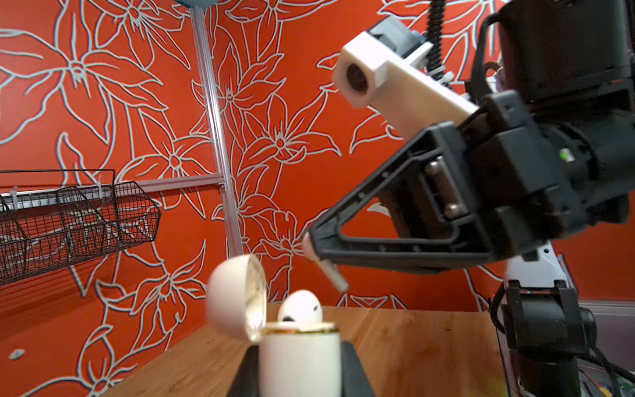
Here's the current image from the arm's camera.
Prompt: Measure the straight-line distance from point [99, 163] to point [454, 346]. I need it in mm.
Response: 827mm.

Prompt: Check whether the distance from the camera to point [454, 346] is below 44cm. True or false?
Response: False.

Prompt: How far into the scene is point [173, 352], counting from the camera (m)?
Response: 0.697m.

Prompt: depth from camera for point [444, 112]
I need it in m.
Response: 0.170m.

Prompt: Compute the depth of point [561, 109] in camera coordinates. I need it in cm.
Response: 18.8cm.

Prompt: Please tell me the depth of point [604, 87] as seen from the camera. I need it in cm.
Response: 17.0cm.

